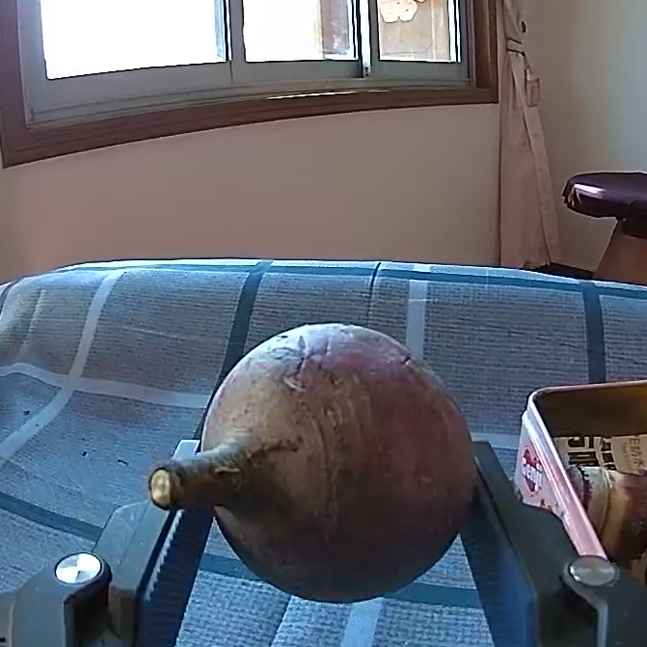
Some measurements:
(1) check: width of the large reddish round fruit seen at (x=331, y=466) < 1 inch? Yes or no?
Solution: No.
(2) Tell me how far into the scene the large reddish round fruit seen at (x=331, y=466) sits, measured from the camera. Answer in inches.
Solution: 3.3 inches.
